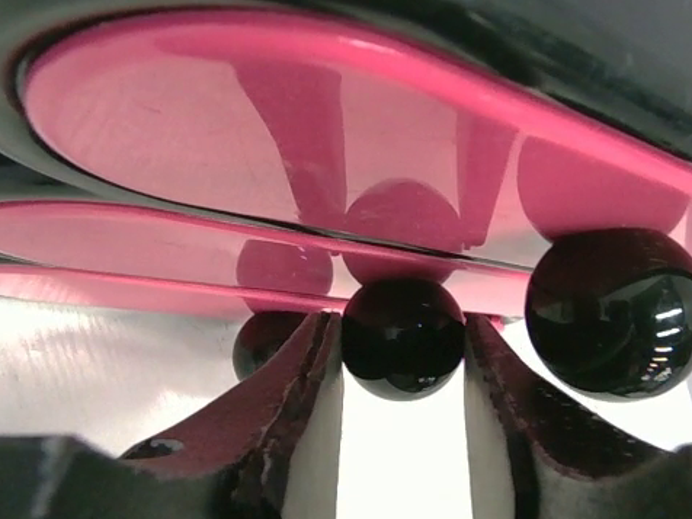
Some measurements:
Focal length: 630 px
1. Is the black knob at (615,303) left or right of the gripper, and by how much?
Right: 3.5 cm.
